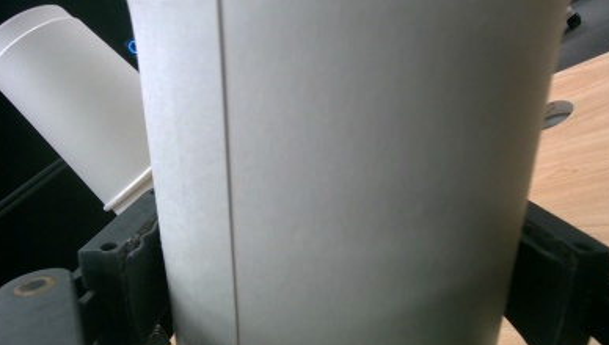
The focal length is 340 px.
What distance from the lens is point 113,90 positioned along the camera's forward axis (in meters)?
0.208

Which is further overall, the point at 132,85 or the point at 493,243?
the point at 132,85

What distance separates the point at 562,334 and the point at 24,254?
143.5 cm

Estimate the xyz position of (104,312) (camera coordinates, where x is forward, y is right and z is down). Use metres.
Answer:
(0.065, -0.039, 0.027)

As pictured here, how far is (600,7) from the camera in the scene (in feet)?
5.197

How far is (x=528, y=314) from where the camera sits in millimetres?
74

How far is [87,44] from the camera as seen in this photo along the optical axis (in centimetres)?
21.1

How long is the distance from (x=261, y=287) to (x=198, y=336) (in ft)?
0.068

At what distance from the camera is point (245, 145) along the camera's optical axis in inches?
1.96

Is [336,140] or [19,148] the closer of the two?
[336,140]

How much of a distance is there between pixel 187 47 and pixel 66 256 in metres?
1.408

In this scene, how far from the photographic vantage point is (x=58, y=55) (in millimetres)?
200

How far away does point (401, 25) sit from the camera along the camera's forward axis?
1.72 inches

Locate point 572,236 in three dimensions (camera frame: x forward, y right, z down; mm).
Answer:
(68, 53, 13)

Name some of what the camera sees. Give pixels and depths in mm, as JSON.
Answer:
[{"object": "held cup", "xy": [65, 105], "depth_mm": 202}]

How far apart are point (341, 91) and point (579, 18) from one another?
214.9cm

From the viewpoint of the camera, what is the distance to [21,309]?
0.054m

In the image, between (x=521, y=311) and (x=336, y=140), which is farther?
(x=521, y=311)
